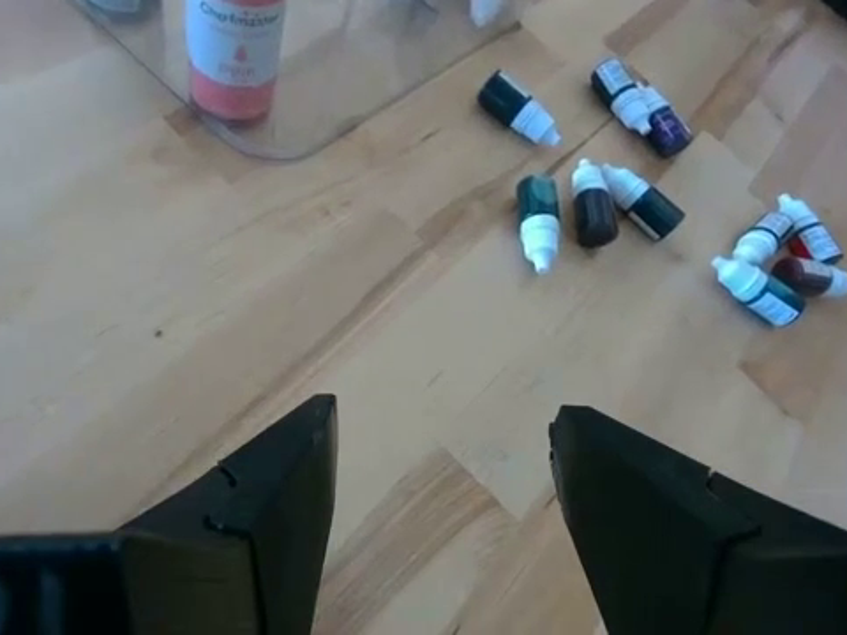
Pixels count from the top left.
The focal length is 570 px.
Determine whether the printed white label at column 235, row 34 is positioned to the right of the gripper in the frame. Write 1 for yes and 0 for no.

0

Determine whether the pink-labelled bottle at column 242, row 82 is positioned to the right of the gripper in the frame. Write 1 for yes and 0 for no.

0

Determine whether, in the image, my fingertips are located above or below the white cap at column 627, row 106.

Below.

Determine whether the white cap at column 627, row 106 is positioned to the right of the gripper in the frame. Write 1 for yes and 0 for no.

1

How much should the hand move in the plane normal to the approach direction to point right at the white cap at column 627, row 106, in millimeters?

Right 119 millimeters, up 61 millimeters.

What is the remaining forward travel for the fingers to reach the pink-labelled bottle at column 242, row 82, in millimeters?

Roughly 149 millimeters.

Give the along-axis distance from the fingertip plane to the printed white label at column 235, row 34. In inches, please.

Roughly 5.3 inches.

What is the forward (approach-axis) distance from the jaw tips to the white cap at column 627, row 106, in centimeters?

Roughly 24.9 centimeters.

